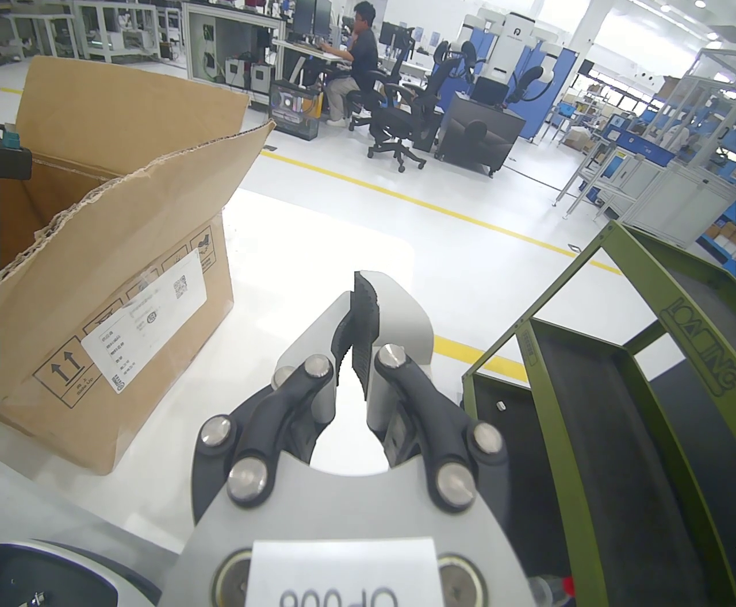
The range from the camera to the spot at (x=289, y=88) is 2849 millimeters.
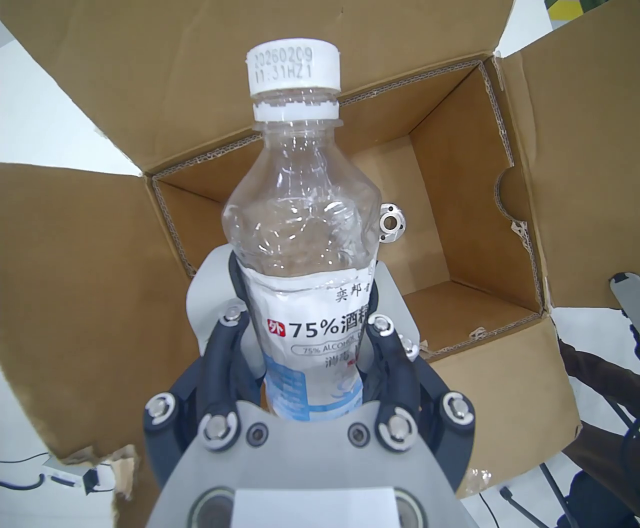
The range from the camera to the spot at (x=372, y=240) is 86 millimeters.
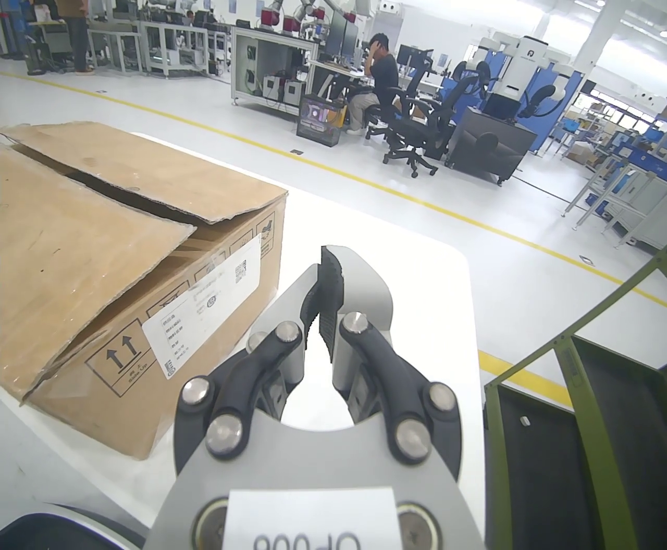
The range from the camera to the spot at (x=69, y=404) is 123 millimeters.
